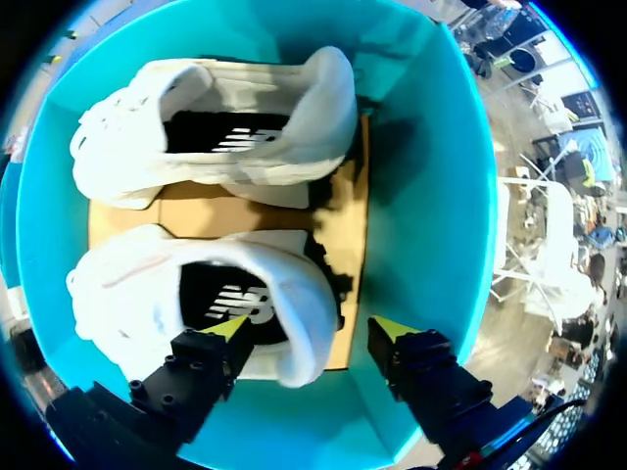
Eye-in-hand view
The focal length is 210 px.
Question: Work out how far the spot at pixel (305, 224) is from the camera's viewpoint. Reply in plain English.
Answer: The scene depth at the spot at pixel (305, 224) is 18.8 centimeters.

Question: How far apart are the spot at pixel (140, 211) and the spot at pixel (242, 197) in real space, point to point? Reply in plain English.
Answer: The spot at pixel (140, 211) and the spot at pixel (242, 197) sit about 12.3 centimeters from each other.

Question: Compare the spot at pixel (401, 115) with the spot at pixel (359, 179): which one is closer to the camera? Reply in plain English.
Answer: In the comparison between the spot at pixel (401, 115) and the spot at pixel (359, 179), the closer to the camera is the spot at pixel (401, 115).

